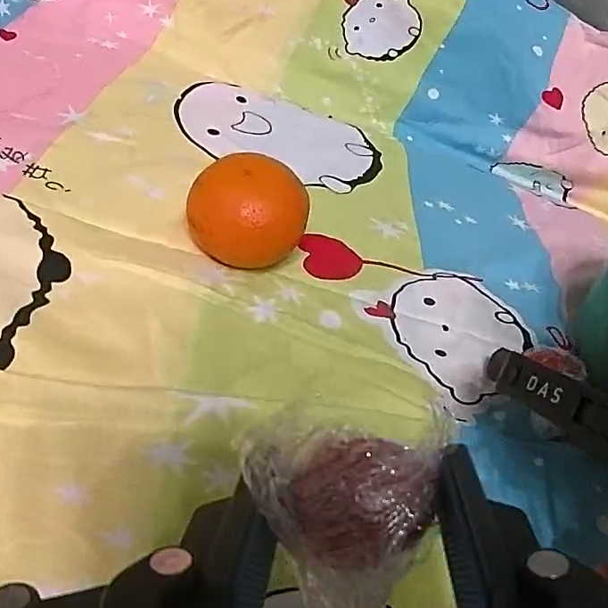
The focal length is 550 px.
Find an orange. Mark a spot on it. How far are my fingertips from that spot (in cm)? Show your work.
Where the fingertips would meet: pixel (365, 464), depth: about 13.1 cm
Orange: pixel (248, 211), depth: about 26.2 cm
Forward = object depth - fingertip depth = 26.2 - 13.1 = 13.1 cm
Right of the fingertips: about -5.8 cm
Down from the fingertips: about -8.9 cm
Distance = sqrt(forward^2 + right^2 + down^2) = sqrt(13.1^2 + (-5.8)^2 + (-8.9)^2) = 16.9 cm
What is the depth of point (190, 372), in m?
0.224
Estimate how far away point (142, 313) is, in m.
0.233
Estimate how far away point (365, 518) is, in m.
0.101
